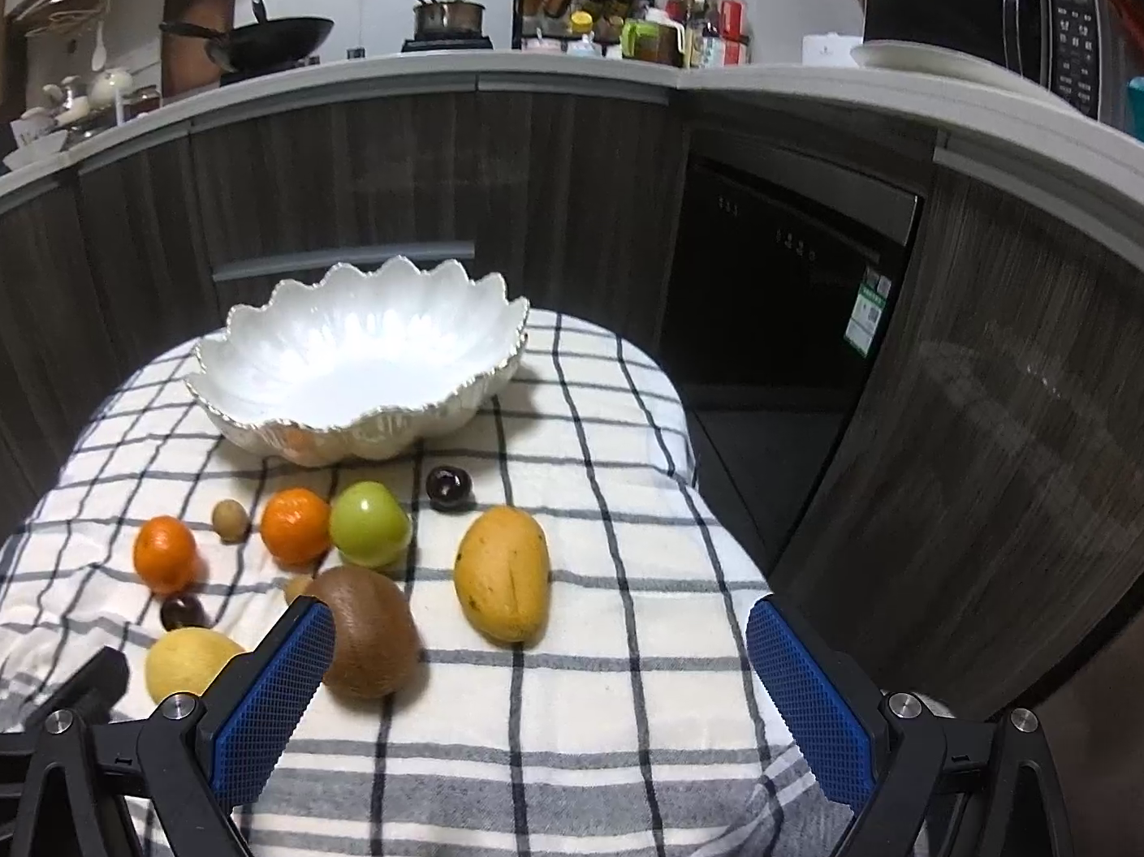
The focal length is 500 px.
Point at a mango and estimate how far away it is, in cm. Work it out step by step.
Position in the image: (502, 570)
Edges: (452, 575), (550, 575)
Size in the image = 550 - 452 = 98 px
True size ≈ 5.0 cm
Distance = focal length · true size / size in the image = 500 · 5.0 / 98 = 25.5 cm
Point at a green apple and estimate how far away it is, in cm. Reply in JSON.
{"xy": [368, 521], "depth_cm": 25.7}
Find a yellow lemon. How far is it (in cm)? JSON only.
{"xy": [191, 663], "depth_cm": 16.3}
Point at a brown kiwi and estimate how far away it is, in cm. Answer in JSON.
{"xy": [368, 639], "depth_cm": 19.5}
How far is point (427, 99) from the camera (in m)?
0.727
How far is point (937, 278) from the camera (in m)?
0.312
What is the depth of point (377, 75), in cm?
66.6
